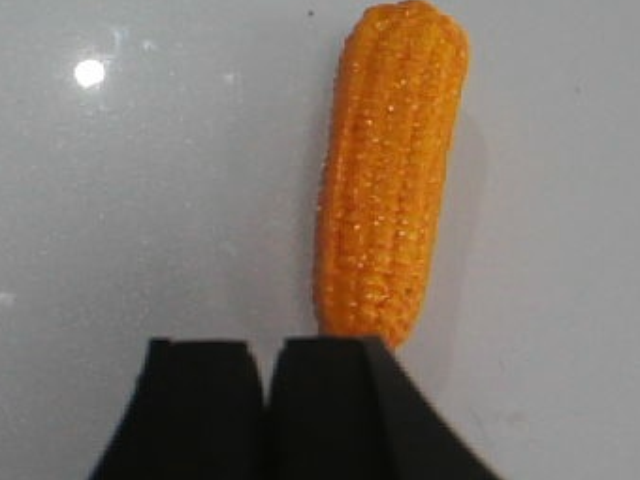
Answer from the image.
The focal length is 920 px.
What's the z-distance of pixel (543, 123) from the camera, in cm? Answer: Around 36.2 cm.
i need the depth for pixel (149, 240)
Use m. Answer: 0.337 m, roughly.
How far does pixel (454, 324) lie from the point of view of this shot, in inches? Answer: Pixel (454, 324) sits about 13.1 in away.
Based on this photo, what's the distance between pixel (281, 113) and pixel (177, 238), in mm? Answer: About 64 mm.
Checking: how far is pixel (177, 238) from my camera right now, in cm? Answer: I'd say 33.8 cm.
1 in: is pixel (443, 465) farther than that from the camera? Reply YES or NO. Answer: YES
